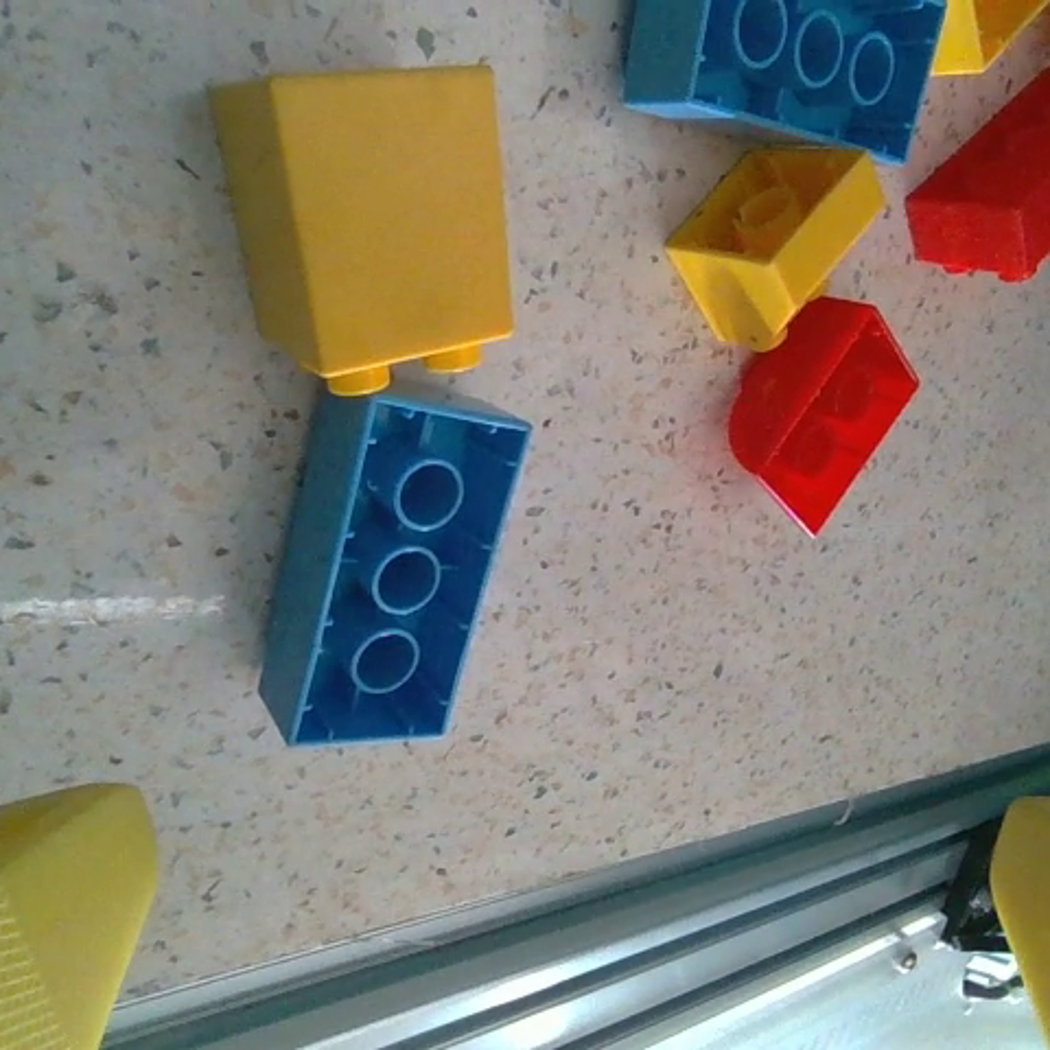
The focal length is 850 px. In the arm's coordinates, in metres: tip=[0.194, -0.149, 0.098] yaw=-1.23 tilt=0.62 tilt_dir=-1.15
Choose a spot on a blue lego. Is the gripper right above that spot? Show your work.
Blue lego: at (397, 558)
Where the gripper would land: (332, 584)
Error right in the image ≈ 0.013 m
Error up in the image ≈ 0.001 m
Image right, in the arm's axes = (cos(yaw), sin(yaw)) = (cos(-1.23), sin(-1.23)) = (0.334, -0.942)
Image up, in the arm's axes = (-sin(yaw), cos(yaw)) = (0.942, 0.334)
Move = error right * image right + error up * image up = 0.013 * (0.334, -0.942) + 0.001 * (0.942, 0.334) = (0.005, -0.012) m
Goal = tip + move = (0.194, -0.149) + (0.005, -0.012) = (0.199, -0.161) m
Length of the move = sqrt(0.005^2 + (-0.012)^2) = 0.013 m
Lined up (within 0.02 m)? 0.013 < 0.02, so yes
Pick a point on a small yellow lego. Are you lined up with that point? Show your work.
Small yellow lego: at (777, 239)
Where the gripper would land: (332, 584)
Error right in the image ≈ 0.096 m
Error up in the image ≈ 0.051 m
Image right, in the arm's axes = (cos(yaw), sin(yaw)) = (cos(-1.23), sin(-1.23)) = (0.334, -0.942)
Image up, in the arm's axes = (-sin(yaw), cos(yaw)) = (0.942, 0.334)
Move = error right * image right + error up * image up = 0.096 * (0.334, -0.942) + 0.051 * (0.942, 0.334) = (0.080, -0.073) m
Goal = tip + move = (0.194, -0.149) + (0.080, -0.073) = (0.274, -0.222) m
Length of the move = sqrt(0.080^2 + (-0.073)^2) = 0.108 m
Lined up (within 0.02 m)? 0.108 >= 0.02, so no
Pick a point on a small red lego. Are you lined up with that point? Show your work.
Small red lego: at (823, 414)
Where the gripper would land: (332, 584)
Error right in the image ≈ 0.119 m
Error up in the image ≈ 0.011 m
Image right, in the arm's axes = (cos(yaw), sin(yaw)) = (cos(-1.23), sin(-1.23)) = (0.334, -0.942)
Image up, in the arm's axes = (-sin(yaw), cos(yaw)) = (0.942, 0.334)
Move = error right * image right + error up * image up = 0.119 * (0.334, -0.942) + 0.011 * (0.942, 0.334) = (0.050, -0.108) m
Goal = tip + move = (0.194, -0.149) + (0.050, -0.108) = (0.244, -0.257) m
Length of the move = sqrt(0.050^2 + (-0.108)^2) = 0.119 m
Lined up (within 0.02 m)? 0.119 >= 0.02, so no
